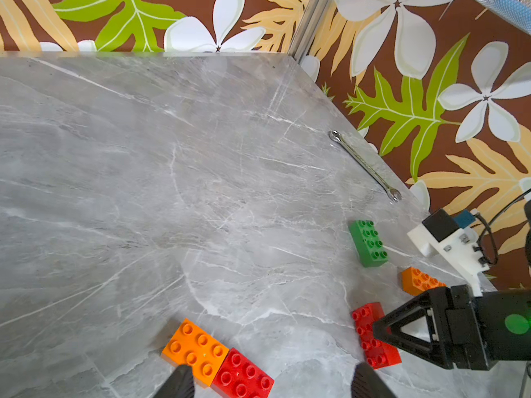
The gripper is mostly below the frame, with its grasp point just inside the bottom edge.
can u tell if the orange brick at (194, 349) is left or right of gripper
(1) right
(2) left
2
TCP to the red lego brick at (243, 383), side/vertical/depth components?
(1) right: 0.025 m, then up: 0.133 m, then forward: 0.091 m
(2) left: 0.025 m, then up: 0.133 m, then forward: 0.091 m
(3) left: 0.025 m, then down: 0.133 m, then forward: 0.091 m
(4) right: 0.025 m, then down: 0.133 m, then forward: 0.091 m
3
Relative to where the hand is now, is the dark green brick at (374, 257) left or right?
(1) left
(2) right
2
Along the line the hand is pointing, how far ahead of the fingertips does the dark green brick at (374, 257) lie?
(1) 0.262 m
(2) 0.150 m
1
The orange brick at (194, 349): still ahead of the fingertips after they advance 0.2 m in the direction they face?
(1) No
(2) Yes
1
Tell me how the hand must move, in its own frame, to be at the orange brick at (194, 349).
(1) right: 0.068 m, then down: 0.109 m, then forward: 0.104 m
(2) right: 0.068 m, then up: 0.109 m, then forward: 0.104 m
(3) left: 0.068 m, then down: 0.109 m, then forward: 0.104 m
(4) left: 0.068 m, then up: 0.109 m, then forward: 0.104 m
3
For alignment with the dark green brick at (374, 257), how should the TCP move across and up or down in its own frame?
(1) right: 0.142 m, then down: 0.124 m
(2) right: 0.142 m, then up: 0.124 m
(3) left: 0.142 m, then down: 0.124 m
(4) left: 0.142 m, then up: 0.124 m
1
